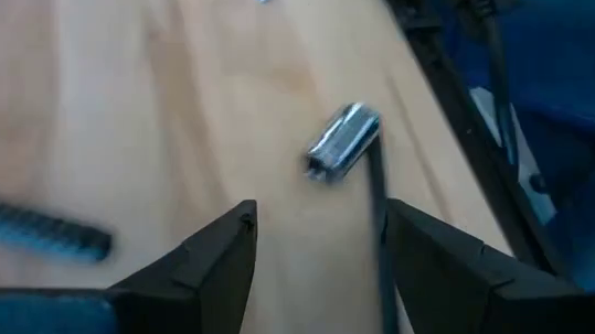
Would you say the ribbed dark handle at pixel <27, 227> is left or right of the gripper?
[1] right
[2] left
2
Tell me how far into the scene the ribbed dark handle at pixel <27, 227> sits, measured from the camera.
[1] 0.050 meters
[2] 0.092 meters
2
